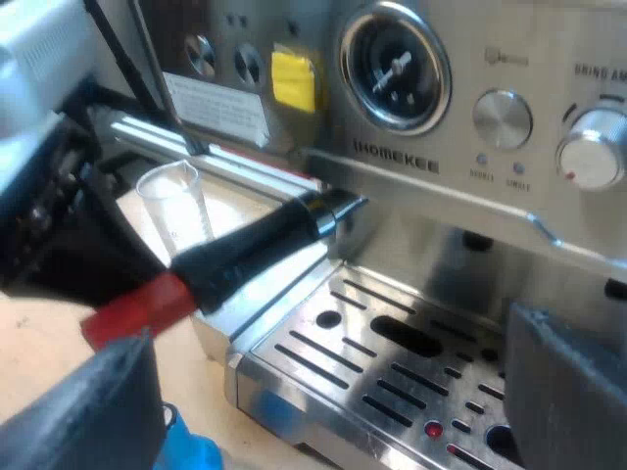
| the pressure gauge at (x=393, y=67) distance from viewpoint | 8 inches |
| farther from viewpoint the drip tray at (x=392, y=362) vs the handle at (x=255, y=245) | The drip tray |
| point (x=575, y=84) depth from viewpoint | 7 inches |
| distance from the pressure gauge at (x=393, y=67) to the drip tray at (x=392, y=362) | 9 inches |
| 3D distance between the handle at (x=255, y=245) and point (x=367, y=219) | 6 inches |
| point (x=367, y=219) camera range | 17 inches |
